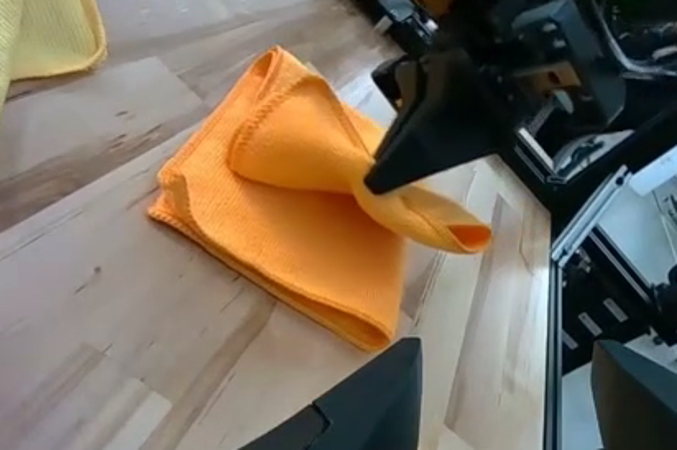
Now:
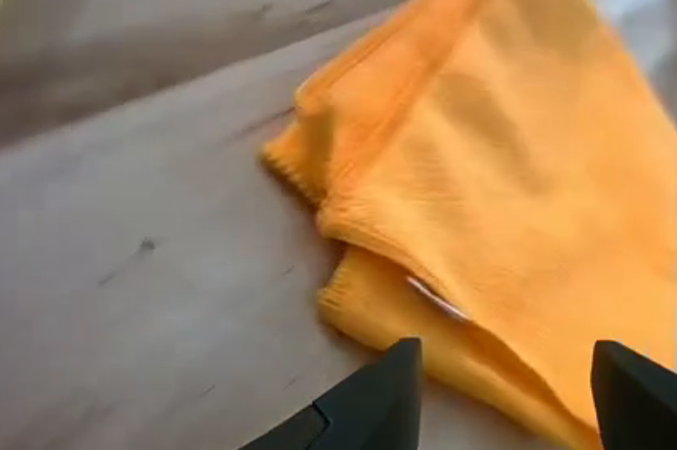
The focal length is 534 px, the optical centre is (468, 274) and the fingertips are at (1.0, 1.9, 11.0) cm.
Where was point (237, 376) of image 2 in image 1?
[170, 330]
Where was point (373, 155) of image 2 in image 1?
[213, 203]
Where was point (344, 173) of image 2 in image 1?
[203, 213]
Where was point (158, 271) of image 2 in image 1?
[109, 282]
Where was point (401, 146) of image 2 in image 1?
[227, 197]
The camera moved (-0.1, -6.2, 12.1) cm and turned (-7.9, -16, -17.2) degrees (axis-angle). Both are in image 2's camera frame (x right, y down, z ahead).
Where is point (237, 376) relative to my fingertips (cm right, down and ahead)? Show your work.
In image 1: (170, 330)
Lens distortion: small
Corrected for the turn = (170, 330) rotated by (7.9, 16, 17.2) degrees = (348, 194)
Disparity in y = 194 - 376 = -182 px
Pixels from centre = 194 - 274 = -80 px
Depth = (focal length * move down - pixels from centre * move ahead) / disparity = (534 * (-6.2) - (-80) * 12.1) / (-182) = (-3310.8 - (-968)) / (-182) = -2342.8 / (-182) = 12.9 cm
Right of the camera = (x - centre x) * depth / focal length = (237 - 468) * 12.9 / 534 = -5.6 cm
Down from the camera = (y - centre y) * depth / focal length = (376 - 274) * 12.9 / 534 = 2.5 cm
Offset = (right, down, depth) - fingertips = (-5.6, 2.5, 12.9) - (1.0, 1.9, 11.0) = (-6.6, 0.6, 1.9) cm
Would the fingertips close on that exact spot? no
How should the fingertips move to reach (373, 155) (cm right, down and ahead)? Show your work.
In image 1: (213, 203)
Lens distortion: small
Corrected for the turn = (213, 203) rotated by (7.9, 16, 17.2) degrees = (412, 88)
Disparity in y = 88 - 155 = -67 px
Pixels from centre = 88 - 274 = -186 px
Depth = (focal length * move down - pixels from centre * move ahead) / disparity = (534 * (-6.2) - (-186) * 12.1) / (-67) = (-3310.8 - (-2250.6)) / (-67) = -1060.2 / (-67) = 15.8 cm
Right of the camera = (x - centre x) * depth / focal length = (373 - 468) * 15.8 / 534 = -2.8 cm
Down from the camera = (y - centre y) * depth / focal length = (155 - 274) * 15.8 / 534 = -3.5 cm
Offset = (right, down, depth) - fingertips = (-2.8, -3.5, 15.8) - (1.0, 1.9, 11.0) = (-3.8, -5.4, 4.8) cm
Would the fingertips close on that exact spot? no
